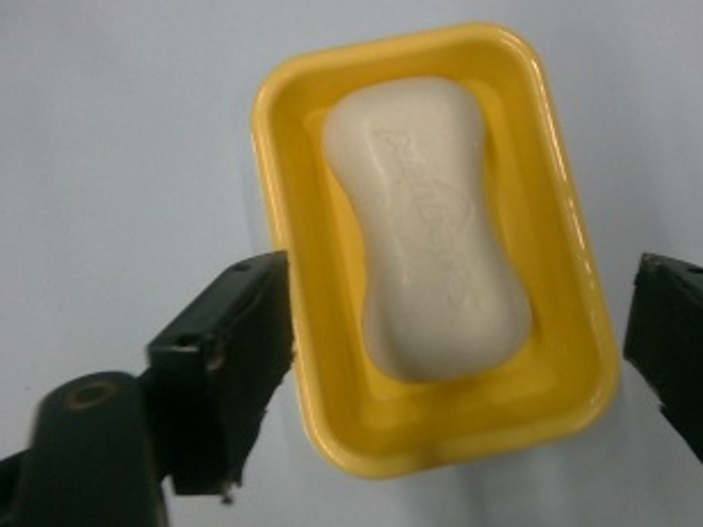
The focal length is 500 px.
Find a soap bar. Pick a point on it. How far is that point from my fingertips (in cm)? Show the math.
Where the fingertips would meet: pixel (449, 290), depth ≈ 11.2 cm
Soap bar: pixel (446, 325), depth ≈ 14.0 cm
Ahead = object depth - fingertip depth = 14.0 - 11.2 = 2.8 cm
Right of the fingertips ≈ 0.1 cm
Down from the fingertips ≈ 1.1 cm
Straight-line distance = sqrt(ahead^2 + right^2 + down^2) = sqrt(2.8^2 + 0.1^2 + 1.1^2) = 3.0 cm
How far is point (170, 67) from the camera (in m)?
0.190
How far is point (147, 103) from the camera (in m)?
0.188
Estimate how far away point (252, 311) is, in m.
0.079
